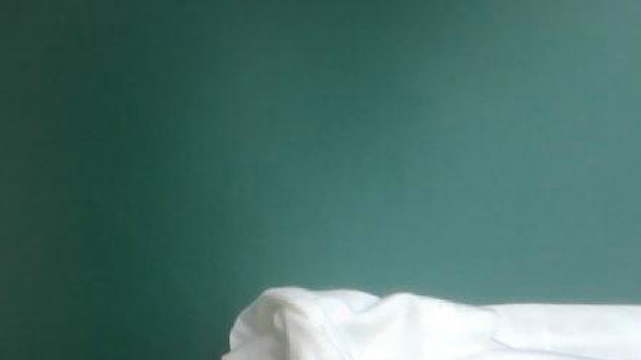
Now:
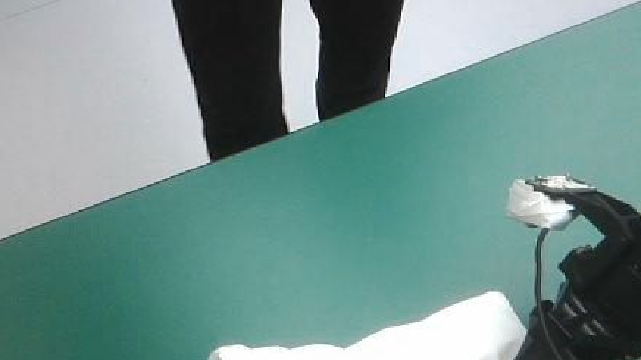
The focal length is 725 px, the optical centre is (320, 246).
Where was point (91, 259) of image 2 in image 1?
out of view
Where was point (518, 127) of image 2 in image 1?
out of view
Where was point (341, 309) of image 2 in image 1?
[519, 216]
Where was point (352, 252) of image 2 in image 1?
[562, 119]
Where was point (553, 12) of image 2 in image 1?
out of view
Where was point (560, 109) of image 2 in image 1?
out of view
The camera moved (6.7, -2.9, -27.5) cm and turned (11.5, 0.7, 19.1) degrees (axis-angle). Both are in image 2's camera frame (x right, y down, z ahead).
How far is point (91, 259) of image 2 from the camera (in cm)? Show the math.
In image 1: out of view, so can't triangulate
Estimated depth ≈ 65.6 cm
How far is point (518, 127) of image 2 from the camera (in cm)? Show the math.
In image 1: out of view, so can't triangulate
Estimated depth ≈ 68.3 cm
